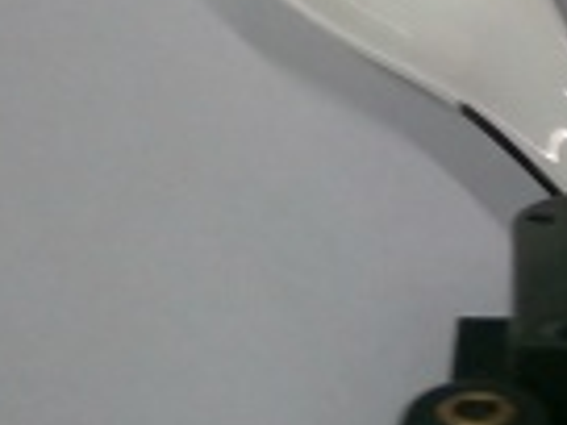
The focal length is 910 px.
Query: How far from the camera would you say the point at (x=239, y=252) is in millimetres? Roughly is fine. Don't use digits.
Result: One hundred thirty millimetres
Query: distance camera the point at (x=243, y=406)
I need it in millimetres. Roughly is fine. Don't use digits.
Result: One hundred twenty-two millimetres
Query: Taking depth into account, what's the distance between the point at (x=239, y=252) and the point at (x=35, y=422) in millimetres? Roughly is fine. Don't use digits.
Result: Thirty-four millimetres
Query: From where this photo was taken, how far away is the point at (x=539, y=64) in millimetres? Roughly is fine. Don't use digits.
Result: One hundred fifteen millimetres
